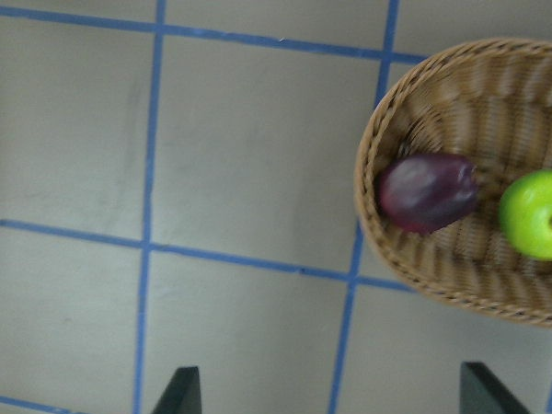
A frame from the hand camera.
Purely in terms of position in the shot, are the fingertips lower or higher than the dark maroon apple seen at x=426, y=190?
lower
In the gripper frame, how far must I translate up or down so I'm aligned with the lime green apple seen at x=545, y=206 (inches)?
up 1.8 inches
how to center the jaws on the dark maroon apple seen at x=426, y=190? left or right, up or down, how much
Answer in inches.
right 4.1 inches, up 2.3 inches
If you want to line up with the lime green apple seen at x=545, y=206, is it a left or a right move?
right
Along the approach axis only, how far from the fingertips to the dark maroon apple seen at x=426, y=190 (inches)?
9.0 inches
